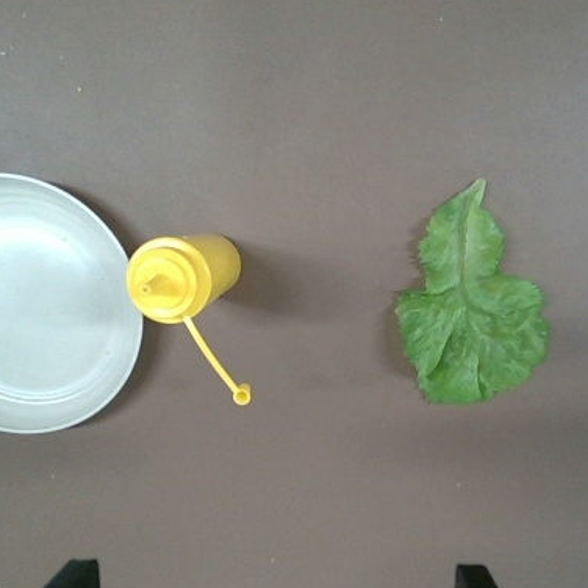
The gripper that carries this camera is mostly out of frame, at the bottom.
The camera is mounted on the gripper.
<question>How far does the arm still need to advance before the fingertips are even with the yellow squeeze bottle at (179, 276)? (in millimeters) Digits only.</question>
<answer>170</answer>
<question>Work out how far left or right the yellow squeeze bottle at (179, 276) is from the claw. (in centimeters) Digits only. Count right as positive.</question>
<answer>-6.4</answer>
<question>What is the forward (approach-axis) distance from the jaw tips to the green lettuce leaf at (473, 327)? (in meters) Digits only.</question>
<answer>0.308</answer>
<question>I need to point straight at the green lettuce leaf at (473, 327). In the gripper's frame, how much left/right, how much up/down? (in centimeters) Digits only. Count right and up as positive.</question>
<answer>(12.9, 4.7)</answer>
